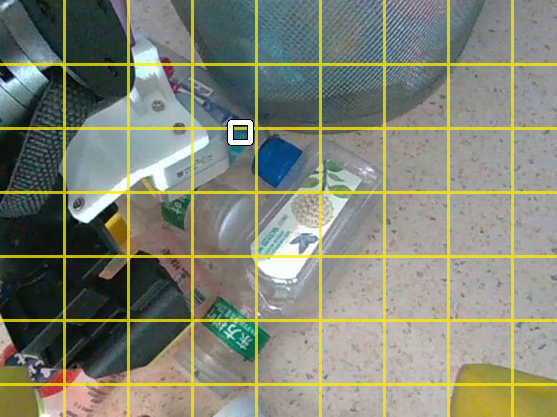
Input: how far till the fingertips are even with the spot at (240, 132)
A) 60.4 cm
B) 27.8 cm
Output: B
